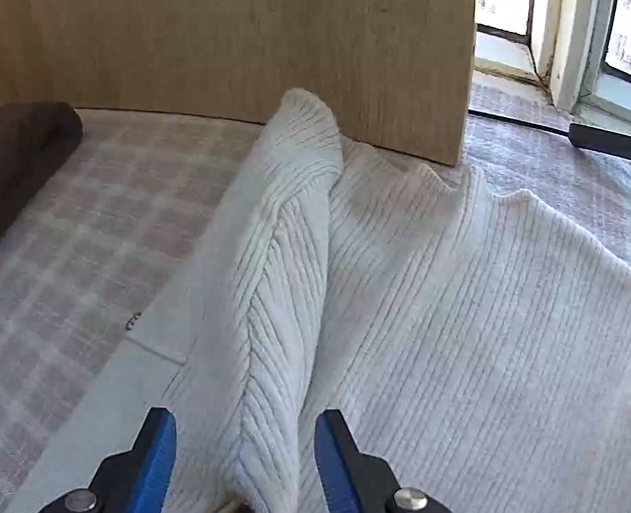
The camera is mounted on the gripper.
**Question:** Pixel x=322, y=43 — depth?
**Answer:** 9.5in

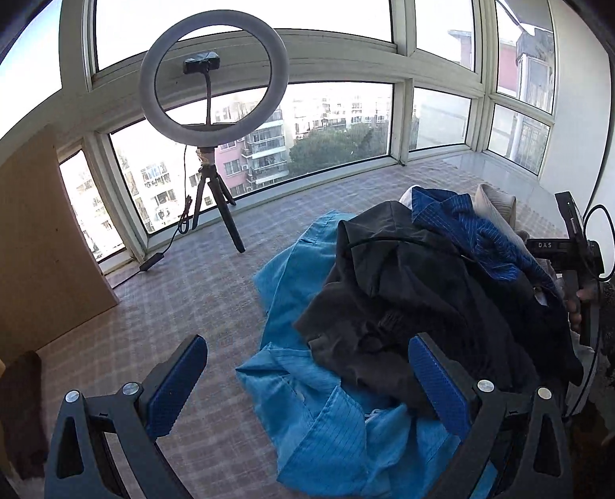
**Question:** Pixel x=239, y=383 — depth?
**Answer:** 11.1in

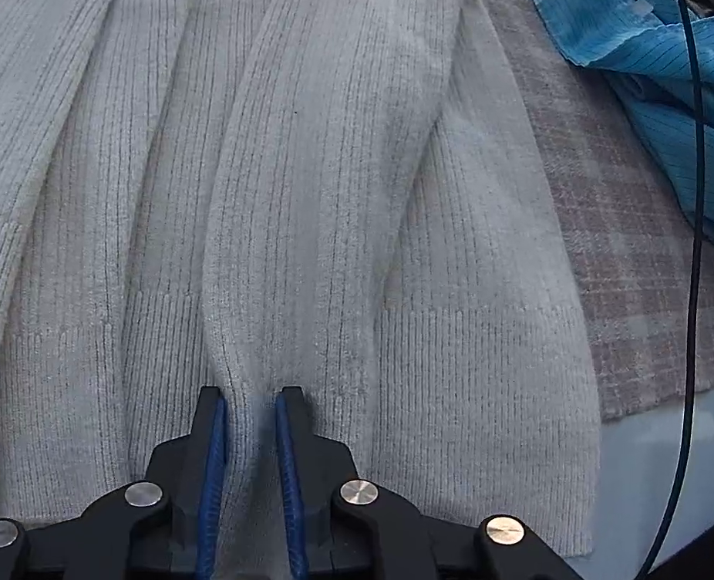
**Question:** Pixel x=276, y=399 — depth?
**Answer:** 4.5in

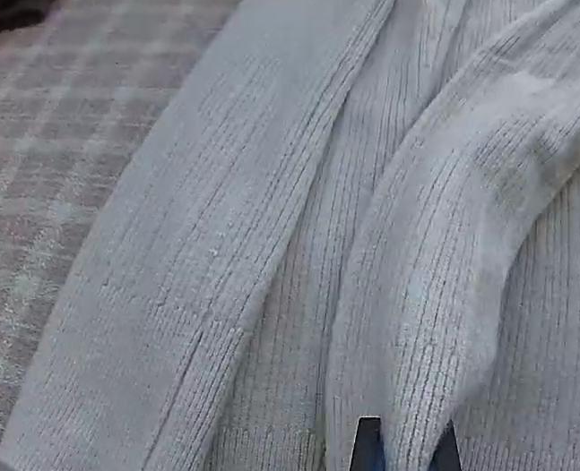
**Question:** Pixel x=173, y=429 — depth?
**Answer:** 6.3in

